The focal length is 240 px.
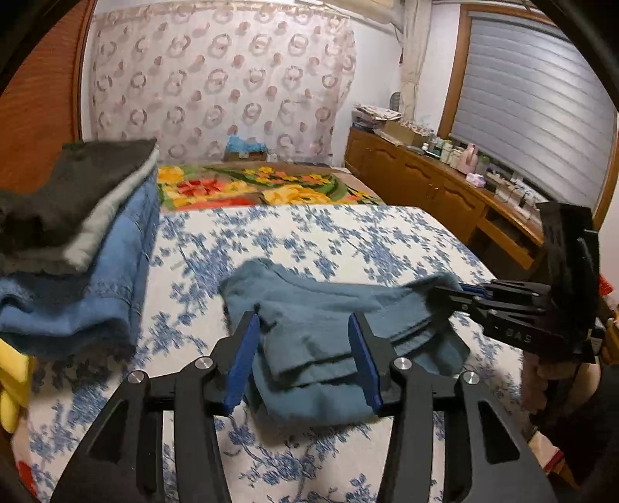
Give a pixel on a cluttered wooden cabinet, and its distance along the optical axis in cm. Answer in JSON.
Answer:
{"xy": [424, 182], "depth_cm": 136.9}

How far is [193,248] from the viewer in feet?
0.871

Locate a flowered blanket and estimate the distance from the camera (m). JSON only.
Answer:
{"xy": [251, 186], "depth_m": 1.049}

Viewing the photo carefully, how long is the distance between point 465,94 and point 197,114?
2.091 m

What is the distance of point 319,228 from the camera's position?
344 mm

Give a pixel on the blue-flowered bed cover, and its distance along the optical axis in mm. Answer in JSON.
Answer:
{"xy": [348, 240], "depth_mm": 332}

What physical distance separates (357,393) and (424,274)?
0.718 feet

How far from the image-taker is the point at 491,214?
1.011 metres

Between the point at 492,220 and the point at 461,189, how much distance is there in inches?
10.29

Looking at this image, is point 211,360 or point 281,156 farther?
point 281,156

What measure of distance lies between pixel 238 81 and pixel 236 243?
1.783 meters

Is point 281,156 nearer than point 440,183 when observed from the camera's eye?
No

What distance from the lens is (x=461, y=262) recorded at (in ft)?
1.146

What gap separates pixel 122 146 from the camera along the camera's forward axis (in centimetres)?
20.8

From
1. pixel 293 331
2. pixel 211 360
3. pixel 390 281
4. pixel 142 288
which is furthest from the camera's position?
pixel 390 281

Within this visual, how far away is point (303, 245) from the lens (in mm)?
305

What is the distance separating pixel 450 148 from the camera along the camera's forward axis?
1384 mm

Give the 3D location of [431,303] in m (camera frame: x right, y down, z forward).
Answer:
(0.119, 0.039, 0.197)

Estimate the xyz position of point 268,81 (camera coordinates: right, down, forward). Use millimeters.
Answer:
(-265, -1395, 1470)

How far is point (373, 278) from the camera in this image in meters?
0.278
